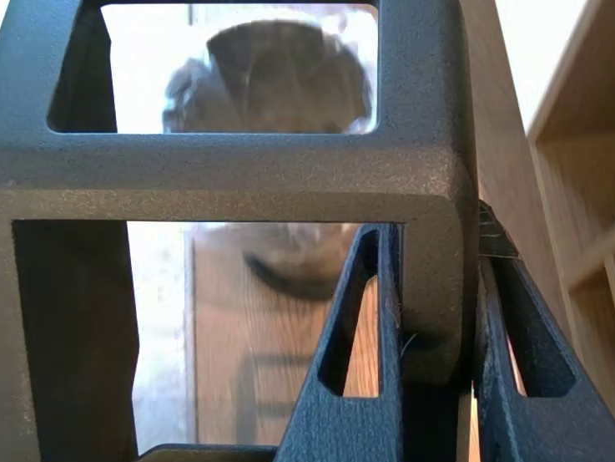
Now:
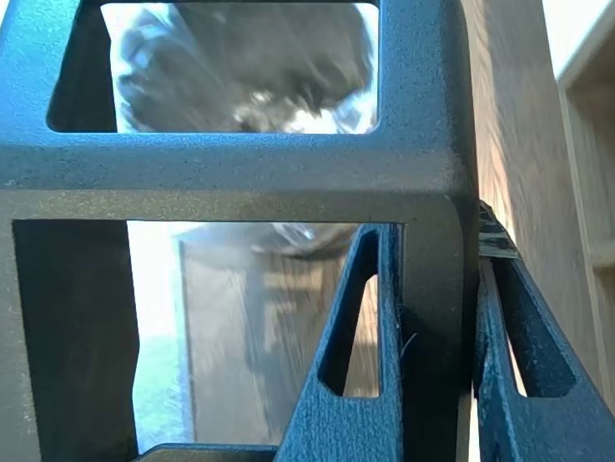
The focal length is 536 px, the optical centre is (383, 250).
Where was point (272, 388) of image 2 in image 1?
[275, 425]
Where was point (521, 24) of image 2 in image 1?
[496, 100]
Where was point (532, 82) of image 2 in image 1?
[509, 147]
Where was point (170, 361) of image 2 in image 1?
[178, 400]
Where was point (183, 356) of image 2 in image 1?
[191, 395]
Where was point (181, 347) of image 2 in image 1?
[189, 387]
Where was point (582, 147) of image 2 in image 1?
[551, 188]
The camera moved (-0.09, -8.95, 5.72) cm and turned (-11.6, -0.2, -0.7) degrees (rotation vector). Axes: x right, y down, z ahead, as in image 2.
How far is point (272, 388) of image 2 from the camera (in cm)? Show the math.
Match in image 1: (275, 425)
Lens distortion: small
With the camera's turn undone = (275, 425) rotated by (11.6, 0.2, 0.7) degrees = (280, 310)
Disparity in y = 310 - 388 = -78 px
Pixels from centre = 310 - 250 = 60 px
Depth = (focal length * move down - pixels from centre * move ahead) / disparity = (536 * (-8.95) - 60 * 5.72) / (-78) = (-4797.2 - 343.2) / (-78) = -5140.4 / (-78) = 65.9 cm
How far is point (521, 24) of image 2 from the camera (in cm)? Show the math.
Match in image 1: (496, 100)
Lens distortion: small
With the camera's turn undone = (496, 100) rotated by (11.6, 0.2, 0.7) degrees = (510, -24)
Disparity in y = -24 - 24 = -48 px
Pixels from centre = -24 - 250 = -274 px
Depth = (focal length * move down - pixels from centre * move ahead) / disparity = (536 * (-8.95) - (-274) * 5.72) / (-48) = (-4797.2 - (-1567.28)) / (-48) = -3229.92 / (-48) = 67.3 cm
